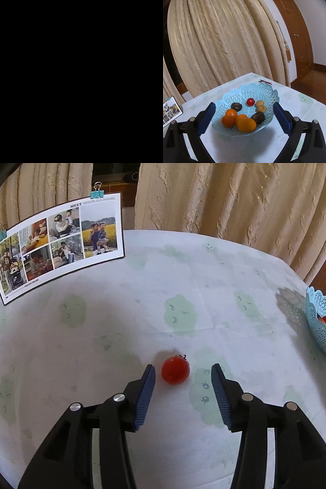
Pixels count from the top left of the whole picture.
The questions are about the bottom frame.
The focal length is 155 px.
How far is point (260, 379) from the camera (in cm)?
16.5
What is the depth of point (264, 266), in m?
0.391
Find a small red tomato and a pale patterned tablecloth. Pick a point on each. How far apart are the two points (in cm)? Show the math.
Small red tomato: pixel (175, 370), depth ≈ 13.8 cm
Pale patterned tablecloth: pixel (210, 283), depth ≈ 26.4 cm
Gap in the image plane ≈ 13.0 cm
Depth gap = 26.4 − 13.8 = 12.6 cm
Total distance = √(gap in the image plane² + depth gap²) = √(13.0² + 12.6²) = 18.1 cm
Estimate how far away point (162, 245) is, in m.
0.331
